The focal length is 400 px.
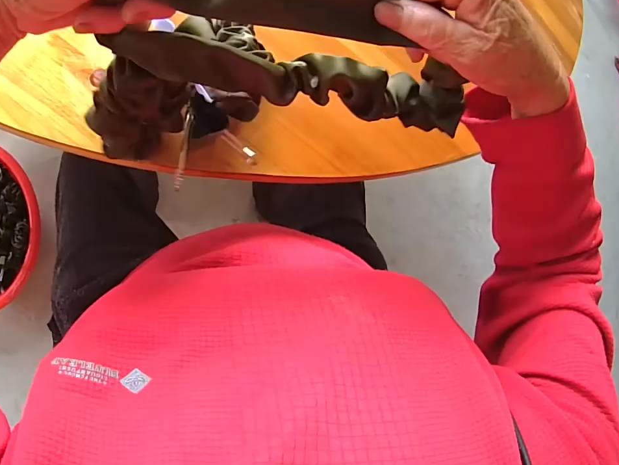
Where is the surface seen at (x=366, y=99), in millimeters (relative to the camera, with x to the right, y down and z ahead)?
(35, -76, 225)

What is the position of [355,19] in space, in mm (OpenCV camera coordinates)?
(27, -103, 178)

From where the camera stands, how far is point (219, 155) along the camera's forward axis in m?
0.293

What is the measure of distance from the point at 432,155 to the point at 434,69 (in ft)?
0.426

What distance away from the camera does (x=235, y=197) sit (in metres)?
0.989

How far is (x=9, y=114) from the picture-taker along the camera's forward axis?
0.231 metres

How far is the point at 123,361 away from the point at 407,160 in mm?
275

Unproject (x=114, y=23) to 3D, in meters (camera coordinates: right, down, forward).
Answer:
(-0.088, -0.097, 0.152)

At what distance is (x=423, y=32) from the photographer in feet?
0.577

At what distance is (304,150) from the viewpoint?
0.312 metres

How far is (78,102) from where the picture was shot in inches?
9.92

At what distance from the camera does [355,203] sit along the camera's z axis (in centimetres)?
63.3

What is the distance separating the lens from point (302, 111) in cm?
30.9

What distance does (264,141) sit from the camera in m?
0.302
